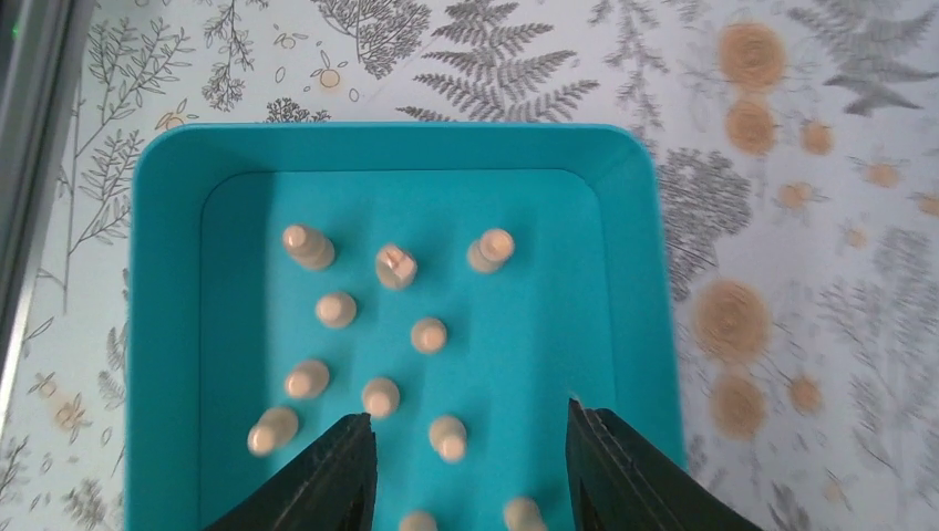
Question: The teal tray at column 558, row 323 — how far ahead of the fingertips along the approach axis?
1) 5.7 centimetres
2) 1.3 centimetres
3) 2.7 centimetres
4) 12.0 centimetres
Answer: 4

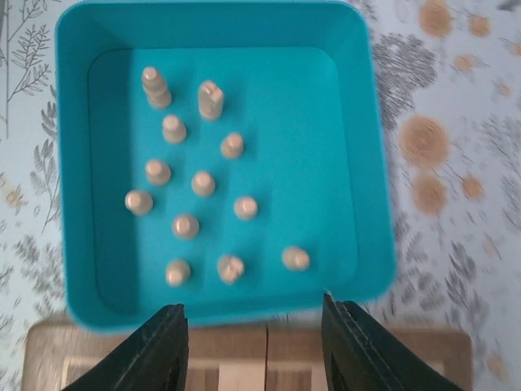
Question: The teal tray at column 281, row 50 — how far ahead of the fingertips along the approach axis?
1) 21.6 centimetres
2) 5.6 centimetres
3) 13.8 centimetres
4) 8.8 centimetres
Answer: 1

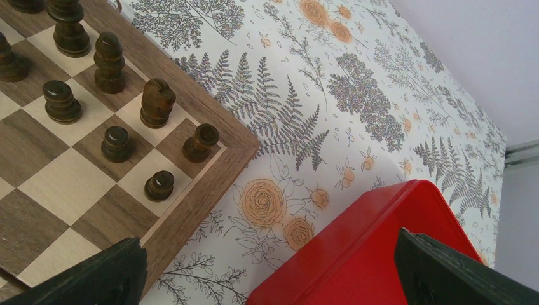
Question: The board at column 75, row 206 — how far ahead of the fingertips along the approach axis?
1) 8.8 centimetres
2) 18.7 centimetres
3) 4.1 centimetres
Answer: 3

